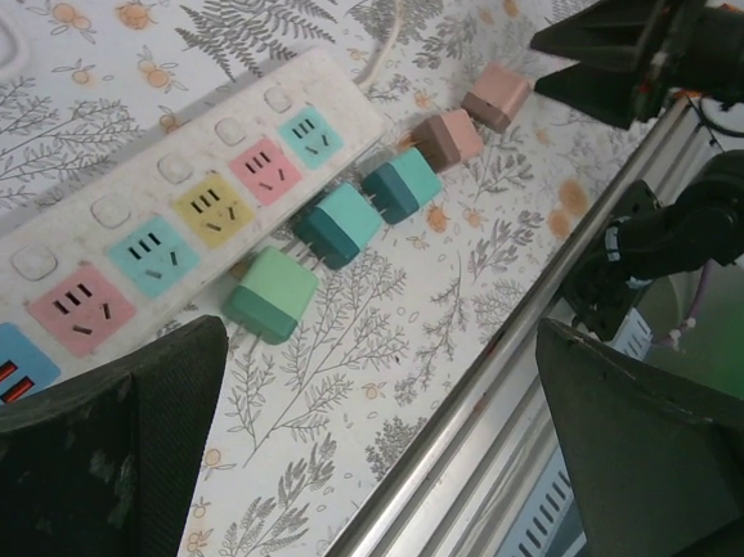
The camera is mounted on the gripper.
How wide must the gripper open to fit around the mint-green cube-shaped plug near 269,301? Report lengths in mm. 40
I want to know how far the mint-green cube-shaped plug near 269,301 is from the camera. Report lengths in mm. 290
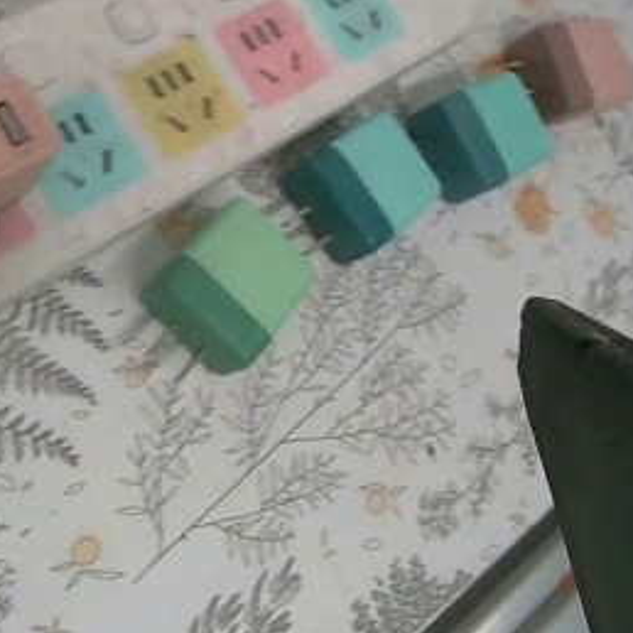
I want to know how far the mint-green cube-shaped plug near 229,290 is from the camera. Report lengths in mm. 312
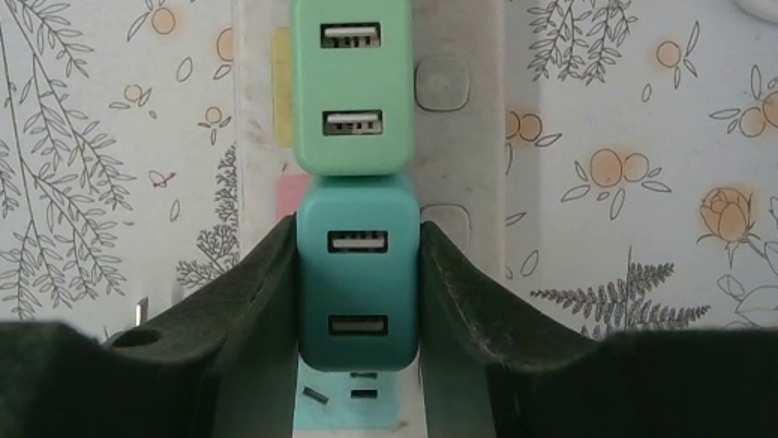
I want to know how far the teal socket near 359,222 is from the camera. Report lengths in mm. 121
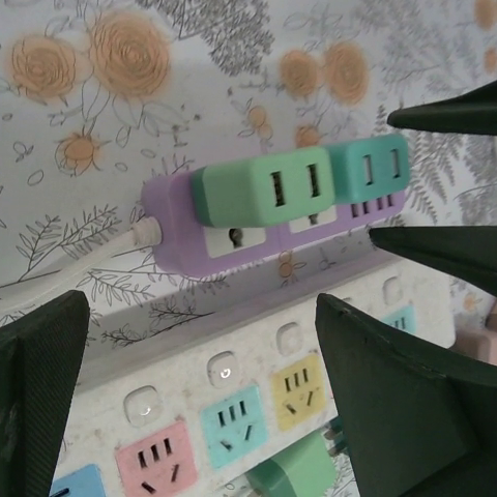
I want to know how far the mint-green cube-shaped plug near 275,188 is from the camera. Report lengths in mm. 147
